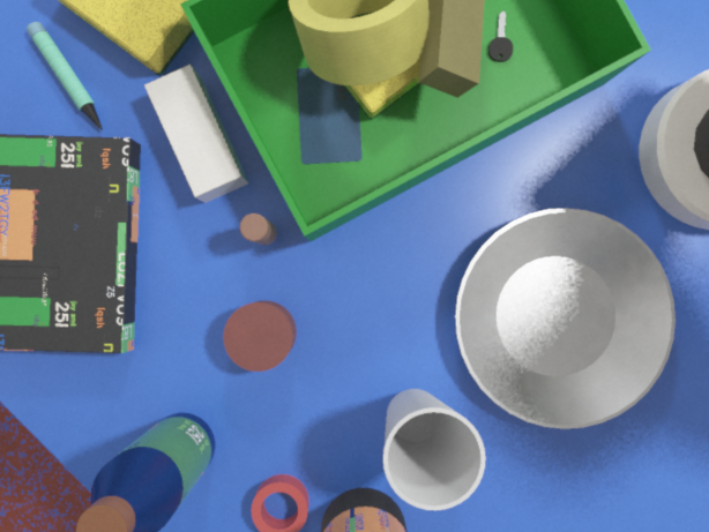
> Find the distance between the block near (196, 134) and the camera. Answer in centimeters. A rough figure will do.
44 centimetres
> distance from camera to the key near (500, 43), in centimeters? A rough figure will do.
48 centimetres
> The point at (632, 83) is how far from the plate near (565, 319), in centimeters? A rough figure will do.
22 centimetres
> How far back from the lens is the plate near (565, 319), in centimeters? A rough figure will do.
48 centimetres
